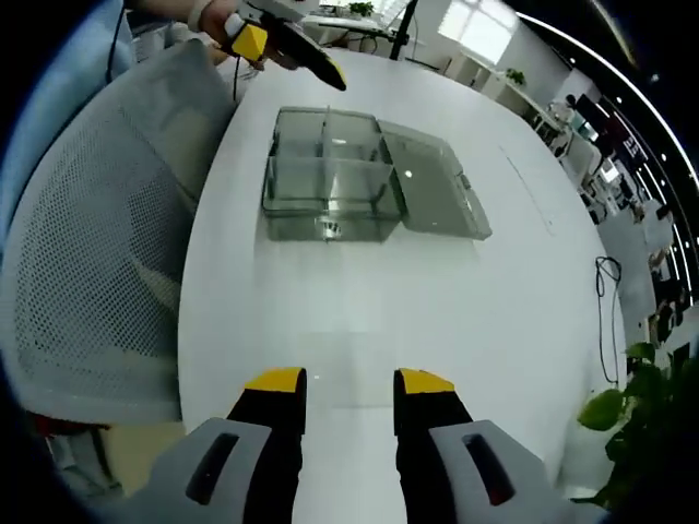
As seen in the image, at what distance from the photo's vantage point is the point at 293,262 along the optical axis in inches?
7.65

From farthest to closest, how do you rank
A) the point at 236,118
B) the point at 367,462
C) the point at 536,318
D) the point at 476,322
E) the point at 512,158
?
the point at 512,158 > the point at 236,118 > the point at 536,318 > the point at 476,322 > the point at 367,462

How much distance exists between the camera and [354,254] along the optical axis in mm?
210

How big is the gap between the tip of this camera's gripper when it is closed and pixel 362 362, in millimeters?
49

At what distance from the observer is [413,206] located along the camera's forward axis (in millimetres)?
214

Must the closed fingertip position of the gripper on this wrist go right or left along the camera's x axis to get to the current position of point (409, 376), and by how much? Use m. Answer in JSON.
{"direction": "right", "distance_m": 0.023}

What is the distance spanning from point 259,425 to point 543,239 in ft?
1.528

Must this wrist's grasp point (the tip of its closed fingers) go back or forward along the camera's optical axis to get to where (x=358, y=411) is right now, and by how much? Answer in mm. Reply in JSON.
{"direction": "forward", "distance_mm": 30}

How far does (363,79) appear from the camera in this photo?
1.326 ft

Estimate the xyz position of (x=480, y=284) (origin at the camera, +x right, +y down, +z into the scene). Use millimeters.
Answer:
(145, 19, 230)

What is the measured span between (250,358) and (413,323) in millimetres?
139

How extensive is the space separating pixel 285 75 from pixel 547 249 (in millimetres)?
622

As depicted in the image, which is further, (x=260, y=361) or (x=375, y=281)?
(x=375, y=281)

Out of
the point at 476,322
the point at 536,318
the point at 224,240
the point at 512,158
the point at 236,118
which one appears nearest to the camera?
the point at 224,240

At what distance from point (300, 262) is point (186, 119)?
254 millimetres

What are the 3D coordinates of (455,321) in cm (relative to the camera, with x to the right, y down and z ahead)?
(10.3, 5.3, 20.5)

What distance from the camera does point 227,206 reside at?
0.202 m

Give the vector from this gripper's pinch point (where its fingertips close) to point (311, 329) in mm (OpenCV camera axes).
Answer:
(-34, -13, 50)

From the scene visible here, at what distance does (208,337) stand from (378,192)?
207 mm

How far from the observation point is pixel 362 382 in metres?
0.166

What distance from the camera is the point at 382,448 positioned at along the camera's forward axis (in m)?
0.144

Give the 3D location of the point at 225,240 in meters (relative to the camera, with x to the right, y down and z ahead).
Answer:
(-0.114, -0.024, 0.188)

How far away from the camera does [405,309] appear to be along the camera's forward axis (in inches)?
7.85

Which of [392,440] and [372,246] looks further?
[372,246]

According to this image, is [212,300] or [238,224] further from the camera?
[238,224]

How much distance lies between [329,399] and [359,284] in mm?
99

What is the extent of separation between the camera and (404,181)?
22.7cm
